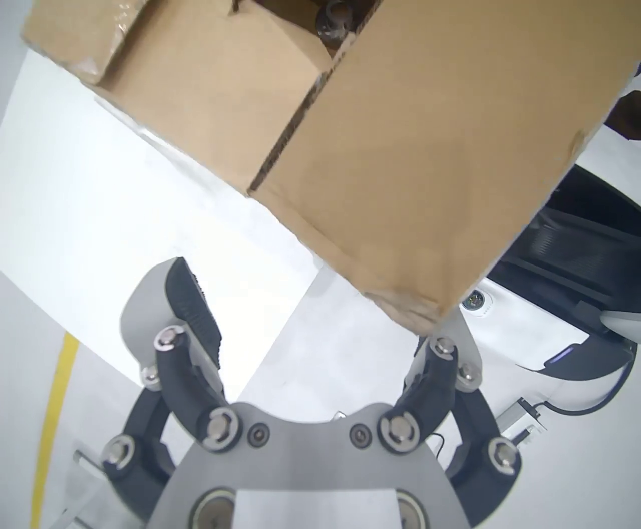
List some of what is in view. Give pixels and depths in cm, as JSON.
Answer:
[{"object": "bottle", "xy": [335, 20], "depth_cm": 25.0}]

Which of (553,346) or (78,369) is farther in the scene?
(78,369)

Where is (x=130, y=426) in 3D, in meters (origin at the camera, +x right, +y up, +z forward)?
(-0.056, -0.049, 0.070)

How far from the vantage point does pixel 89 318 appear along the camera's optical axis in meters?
0.368

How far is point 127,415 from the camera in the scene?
115.6 cm

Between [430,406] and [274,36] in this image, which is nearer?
[430,406]

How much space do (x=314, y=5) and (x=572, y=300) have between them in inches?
30.87

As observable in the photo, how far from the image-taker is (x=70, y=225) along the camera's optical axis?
349 millimetres

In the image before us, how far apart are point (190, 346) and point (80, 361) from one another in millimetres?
1630

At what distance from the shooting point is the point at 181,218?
1.067ft

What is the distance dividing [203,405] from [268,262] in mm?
257

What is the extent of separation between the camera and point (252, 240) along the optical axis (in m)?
0.317

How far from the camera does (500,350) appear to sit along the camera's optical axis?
565 millimetres

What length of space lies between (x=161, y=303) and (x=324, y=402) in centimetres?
103.8

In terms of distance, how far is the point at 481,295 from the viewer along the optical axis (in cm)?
51.2

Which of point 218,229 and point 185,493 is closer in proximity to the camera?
point 185,493

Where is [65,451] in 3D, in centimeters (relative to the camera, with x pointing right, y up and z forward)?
(-147.3, -110.4, 125.6)

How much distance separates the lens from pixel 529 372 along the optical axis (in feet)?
2.871
